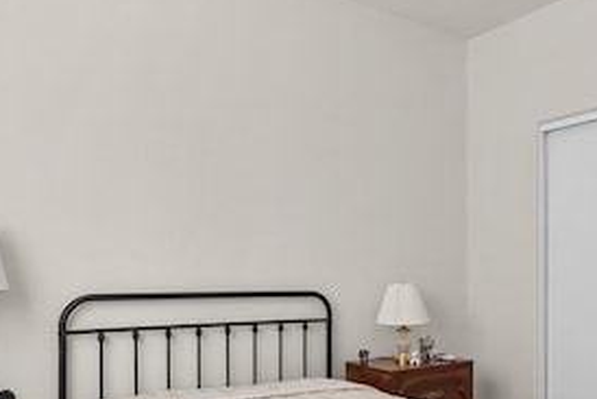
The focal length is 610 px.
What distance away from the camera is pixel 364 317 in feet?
11.4

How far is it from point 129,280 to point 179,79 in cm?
98

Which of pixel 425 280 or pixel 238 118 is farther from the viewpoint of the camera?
pixel 425 280

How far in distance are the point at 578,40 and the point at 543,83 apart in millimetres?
293

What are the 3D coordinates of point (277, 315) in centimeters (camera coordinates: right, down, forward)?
(-10, 61, 315)

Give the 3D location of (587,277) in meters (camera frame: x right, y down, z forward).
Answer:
(1.65, 0.45, 3.36)

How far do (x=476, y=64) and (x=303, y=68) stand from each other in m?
1.34

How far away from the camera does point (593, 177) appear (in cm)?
340

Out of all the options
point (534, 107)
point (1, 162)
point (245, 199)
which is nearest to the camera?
point (1, 162)

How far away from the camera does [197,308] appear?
9.60ft

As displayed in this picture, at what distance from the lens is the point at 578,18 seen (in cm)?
351

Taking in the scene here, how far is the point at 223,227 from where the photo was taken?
3.06 metres

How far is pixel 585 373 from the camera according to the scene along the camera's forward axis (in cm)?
330

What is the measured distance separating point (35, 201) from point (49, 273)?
0.30 m

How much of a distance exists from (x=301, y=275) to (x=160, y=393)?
40.6 inches

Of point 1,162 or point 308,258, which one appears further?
point 308,258

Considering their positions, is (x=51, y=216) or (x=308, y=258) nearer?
(x=51, y=216)

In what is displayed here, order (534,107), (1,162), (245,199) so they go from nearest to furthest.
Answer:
(1,162), (245,199), (534,107)

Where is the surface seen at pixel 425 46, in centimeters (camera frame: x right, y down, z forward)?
(81, -93, 398)

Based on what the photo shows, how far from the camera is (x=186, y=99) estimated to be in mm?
3061

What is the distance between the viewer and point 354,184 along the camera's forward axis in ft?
11.6

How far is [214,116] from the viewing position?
312cm

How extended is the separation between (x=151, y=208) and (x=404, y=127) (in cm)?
168
